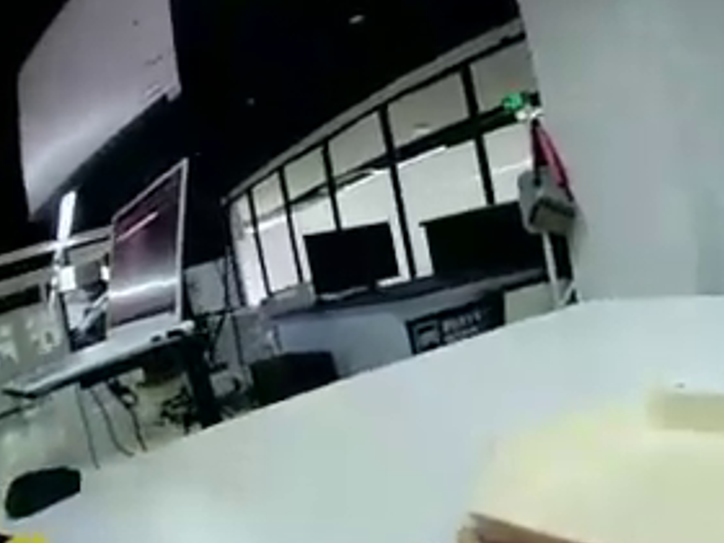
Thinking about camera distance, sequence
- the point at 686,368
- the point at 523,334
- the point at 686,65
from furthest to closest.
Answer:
the point at 686,65 → the point at 523,334 → the point at 686,368

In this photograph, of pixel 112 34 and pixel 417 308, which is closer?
pixel 112 34

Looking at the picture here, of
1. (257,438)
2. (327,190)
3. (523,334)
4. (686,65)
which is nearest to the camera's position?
(257,438)

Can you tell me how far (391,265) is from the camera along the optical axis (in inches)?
127.07

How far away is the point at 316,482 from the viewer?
1.317 ft

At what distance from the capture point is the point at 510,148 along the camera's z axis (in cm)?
374.5

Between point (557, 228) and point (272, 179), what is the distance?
12.958 ft

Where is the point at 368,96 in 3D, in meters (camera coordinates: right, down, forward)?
(0.020, -1.528, 4.568)

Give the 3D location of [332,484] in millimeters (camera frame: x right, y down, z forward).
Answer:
(-25, 160, 389)

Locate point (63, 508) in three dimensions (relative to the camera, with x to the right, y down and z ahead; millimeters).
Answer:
(-314, 217, 455)

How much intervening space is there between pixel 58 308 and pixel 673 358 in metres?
6.211

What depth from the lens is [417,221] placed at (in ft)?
14.859

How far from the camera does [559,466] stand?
0.963ft

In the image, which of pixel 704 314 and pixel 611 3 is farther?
pixel 611 3

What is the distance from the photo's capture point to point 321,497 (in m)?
0.368

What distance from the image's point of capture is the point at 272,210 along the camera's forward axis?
5983 millimetres

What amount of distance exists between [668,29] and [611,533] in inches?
108.03

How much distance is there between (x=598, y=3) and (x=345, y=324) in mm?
2098

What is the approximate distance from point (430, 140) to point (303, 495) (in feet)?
13.620

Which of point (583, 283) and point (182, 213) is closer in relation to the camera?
point (182, 213)

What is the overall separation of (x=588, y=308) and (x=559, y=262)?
1861 millimetres

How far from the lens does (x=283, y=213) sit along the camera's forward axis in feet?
19.221

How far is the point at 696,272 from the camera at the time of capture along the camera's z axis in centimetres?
224.2
